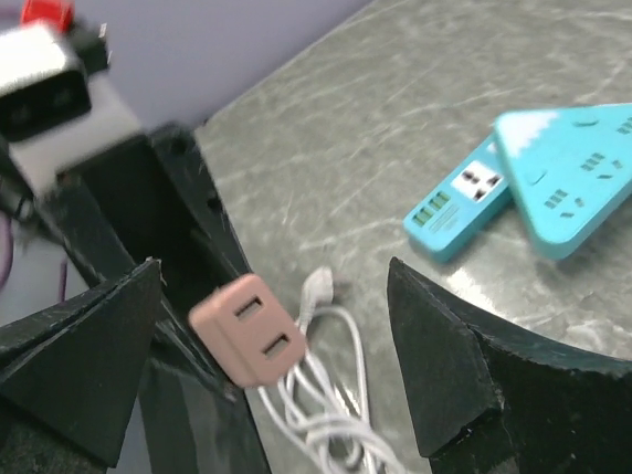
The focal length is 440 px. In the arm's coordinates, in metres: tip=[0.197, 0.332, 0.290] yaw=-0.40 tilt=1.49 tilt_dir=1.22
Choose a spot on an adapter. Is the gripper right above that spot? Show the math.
Adapter: at (466, 201)
Where the gripper would land: (432, 411)
Gap right in the image ≈ 0.067 m
Gap up in the image ≈ 0.170 m
Image right, in the arm's axes = (cos(yaw), sin(yaw)) = (cos(-0.40), sin(-0.40)) = (0.921, -0.389)
Image up, in the arm's axes = (-sin(yaw), cos(yaw)) = (0.389, 0.921)
Move = gap right × image right + gap up × image up = 0.067 × (0.921, -0.389) + 0.170 × (0.389, 0.921) = (0.128, 0.131) m
New position = tip + move = (0.197, 0.332) + (0.128, 0.131) = (0.325, 0.463) m
Length of the move = √(0.128² + 0.131²) = 0.183 m
Lined up (within 0.02 m)? 0.183 ≥ 0.02, so no
